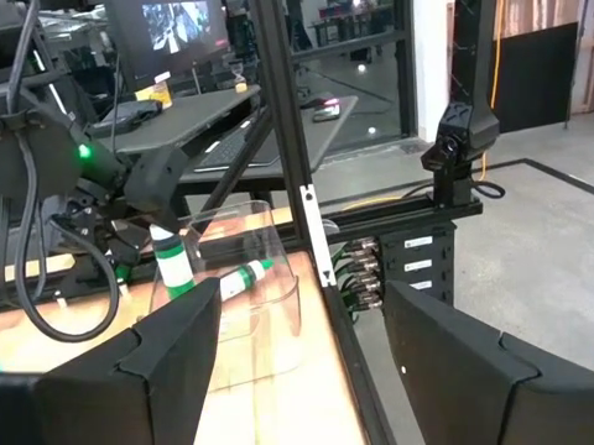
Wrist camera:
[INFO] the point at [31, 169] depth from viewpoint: 10.1 in
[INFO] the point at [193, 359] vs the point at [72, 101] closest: the point at [193, 359]
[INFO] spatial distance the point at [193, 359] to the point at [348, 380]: 14.9 in
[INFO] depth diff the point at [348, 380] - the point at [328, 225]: -9.3 in
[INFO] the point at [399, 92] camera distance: 139.5 in
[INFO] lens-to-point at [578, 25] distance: 125.5 in
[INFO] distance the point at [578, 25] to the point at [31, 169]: 157.1 in
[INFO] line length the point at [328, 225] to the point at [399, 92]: 126.2 in
